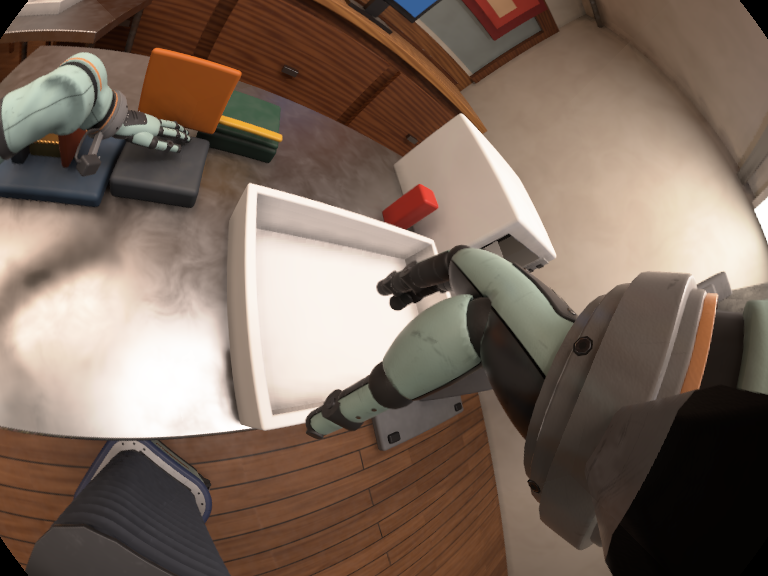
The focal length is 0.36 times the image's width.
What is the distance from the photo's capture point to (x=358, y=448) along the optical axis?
1.304m

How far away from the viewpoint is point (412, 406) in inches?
63.47

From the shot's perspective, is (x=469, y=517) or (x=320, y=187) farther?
(x=469, y=517)

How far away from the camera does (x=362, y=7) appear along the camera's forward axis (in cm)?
113.3

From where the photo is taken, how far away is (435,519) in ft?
4.616

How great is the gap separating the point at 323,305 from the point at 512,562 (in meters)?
3.397

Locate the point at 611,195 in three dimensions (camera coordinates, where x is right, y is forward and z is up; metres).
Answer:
(1.791, 1.565, 0.728)

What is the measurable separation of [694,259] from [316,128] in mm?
2471

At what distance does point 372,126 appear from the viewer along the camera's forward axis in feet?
5.943

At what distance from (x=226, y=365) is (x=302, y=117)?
25.90 inches

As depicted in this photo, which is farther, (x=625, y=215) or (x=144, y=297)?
(x=625, y=215)

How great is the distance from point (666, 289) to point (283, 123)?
750 mm

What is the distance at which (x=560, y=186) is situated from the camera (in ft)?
6.182

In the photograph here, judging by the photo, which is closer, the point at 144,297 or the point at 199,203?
the point at 144,297

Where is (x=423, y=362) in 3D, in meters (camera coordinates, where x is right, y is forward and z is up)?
(0.012, 0.079, -0.022)

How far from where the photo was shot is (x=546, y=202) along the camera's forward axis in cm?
198.0

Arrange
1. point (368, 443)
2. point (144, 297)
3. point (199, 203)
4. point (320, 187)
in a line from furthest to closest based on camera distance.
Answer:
point (368, 443) > point (320, 187) > point (199, 203) > point (144, 297)

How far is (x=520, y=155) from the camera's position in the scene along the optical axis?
2143mm

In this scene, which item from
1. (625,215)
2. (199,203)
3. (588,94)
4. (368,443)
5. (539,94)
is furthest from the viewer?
(539,94)

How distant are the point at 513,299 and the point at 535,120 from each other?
2.880 metres

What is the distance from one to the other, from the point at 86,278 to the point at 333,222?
1.334 feet

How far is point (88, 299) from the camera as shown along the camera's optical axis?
0.669ft

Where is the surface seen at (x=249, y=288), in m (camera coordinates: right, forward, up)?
(-0.154, 0.290, -0.001)
